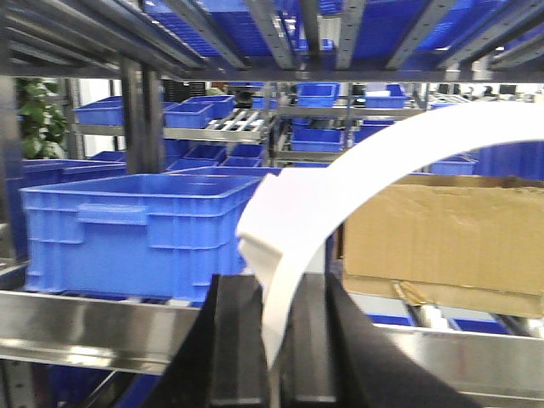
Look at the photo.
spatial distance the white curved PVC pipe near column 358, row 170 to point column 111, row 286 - 63.5 centimetres
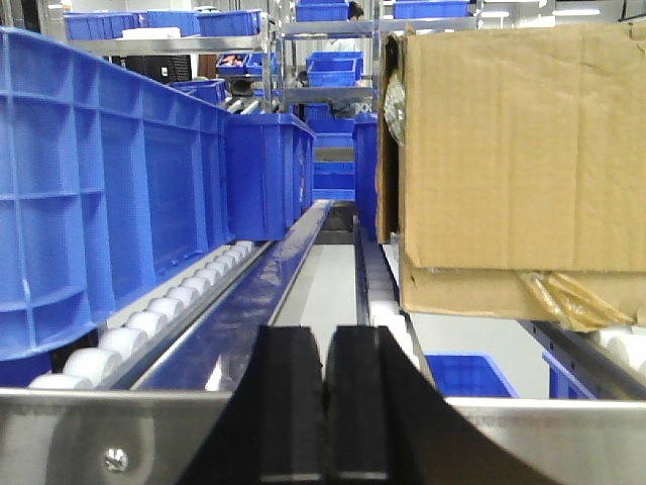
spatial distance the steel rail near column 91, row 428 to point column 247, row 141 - 48.2 centimetres
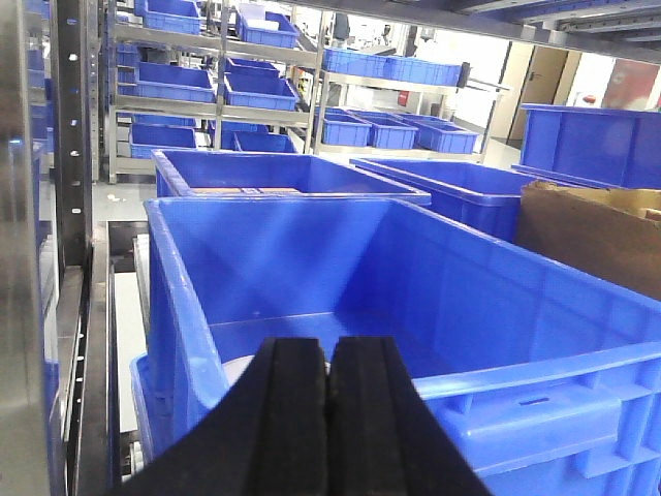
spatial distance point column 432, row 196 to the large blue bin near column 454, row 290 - 34.0 centimetres
